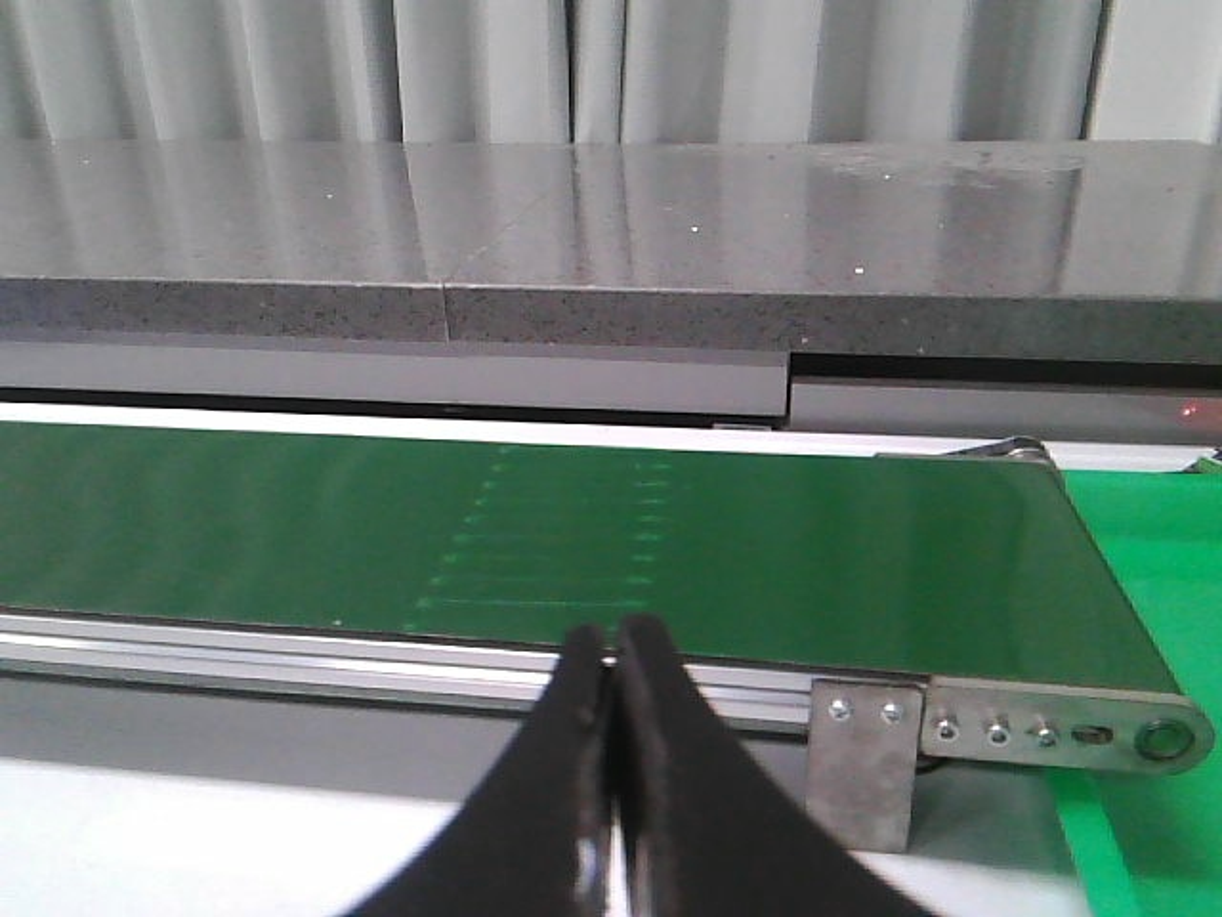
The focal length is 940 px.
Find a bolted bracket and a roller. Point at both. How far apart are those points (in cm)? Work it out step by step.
Bolted bracket: pixel (860, 734), depth ≈ 30.0 cm
Roller: pixel (1159, 738), depth ≈ 28.3 cm
Gap across the image ≈ 8.4 cm
Depth gap = 30.0 - 28.3 = 1.7 cm
Straight-line distance = sqrt(gap across the image^2 + depth gap^2) = sqrt(8.4^2 + 1.7^2) = 8.6 cm
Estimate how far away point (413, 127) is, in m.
1.238
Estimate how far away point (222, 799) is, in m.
0.349
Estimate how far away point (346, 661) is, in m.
0.324
